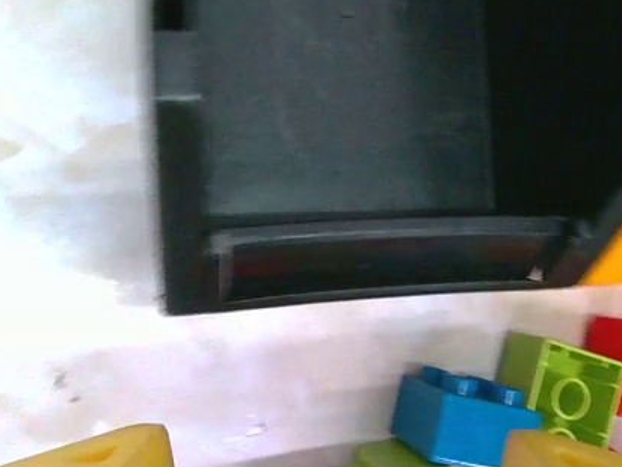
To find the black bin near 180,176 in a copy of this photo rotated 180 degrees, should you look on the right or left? Right
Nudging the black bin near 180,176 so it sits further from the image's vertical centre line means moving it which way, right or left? Left
